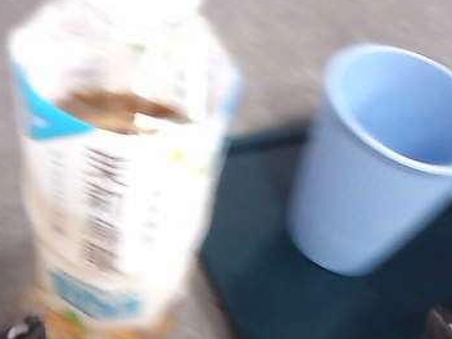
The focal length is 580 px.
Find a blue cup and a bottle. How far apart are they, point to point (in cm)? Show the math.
Blue cup: at (403, 131), depth ≈ 32.8 cm
Bottle: at (127, 82), depth ≈ 14.8 cm
Offset in the image plane ≈ 12.1 cm
Depth offset = 32.8 − 14.8 = 18.0 cm
Distance = √(offset in the image plane² + depth offset²) = √(12.1² + 18.0²) = 21.7 cm
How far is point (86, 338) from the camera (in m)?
0.239
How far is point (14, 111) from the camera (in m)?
0.367
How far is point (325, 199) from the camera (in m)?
0.300
